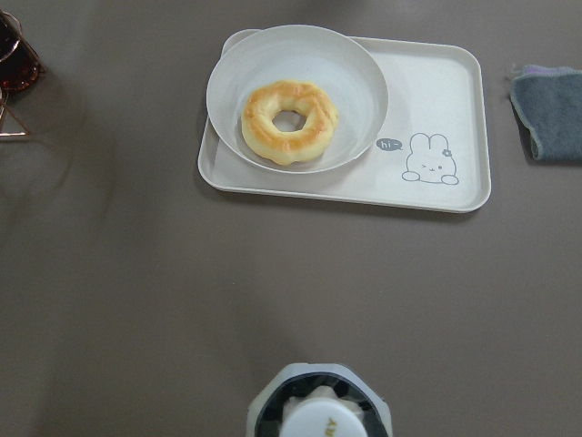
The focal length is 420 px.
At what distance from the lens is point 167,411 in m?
0.366

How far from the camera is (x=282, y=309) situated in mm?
400

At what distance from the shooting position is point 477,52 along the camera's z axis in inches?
20.62

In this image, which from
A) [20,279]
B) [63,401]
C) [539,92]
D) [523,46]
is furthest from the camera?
[523,46]

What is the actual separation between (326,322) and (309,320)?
0.051 ft

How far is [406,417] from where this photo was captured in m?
0.364

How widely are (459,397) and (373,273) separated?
0.131m

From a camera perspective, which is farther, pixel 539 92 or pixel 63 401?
pixel 539 92

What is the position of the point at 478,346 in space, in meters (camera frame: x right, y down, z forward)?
(0.172, 0.115, 0.387)

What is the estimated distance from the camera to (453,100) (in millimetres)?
494

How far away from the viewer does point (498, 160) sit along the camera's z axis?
1.522 ft

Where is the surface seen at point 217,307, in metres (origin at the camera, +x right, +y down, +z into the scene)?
(-0.070, 0.082, 0.401)

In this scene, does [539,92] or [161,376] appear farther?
[539,92]

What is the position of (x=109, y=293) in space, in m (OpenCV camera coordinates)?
(-0.174, 0.070, 0.405)

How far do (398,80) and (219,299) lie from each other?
1.078ft

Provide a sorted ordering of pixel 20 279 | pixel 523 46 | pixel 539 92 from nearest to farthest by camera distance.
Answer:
pixel 20 279
pixel 539 92
pixel 523 46

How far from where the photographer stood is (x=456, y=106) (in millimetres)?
490

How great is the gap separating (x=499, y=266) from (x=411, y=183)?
120 millimetres

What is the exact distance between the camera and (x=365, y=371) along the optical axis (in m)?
0.379

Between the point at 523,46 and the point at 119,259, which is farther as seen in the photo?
the point at 523,46

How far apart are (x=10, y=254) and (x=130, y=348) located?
160 mm

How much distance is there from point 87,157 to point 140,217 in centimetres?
9.8

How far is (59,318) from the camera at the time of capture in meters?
0.396
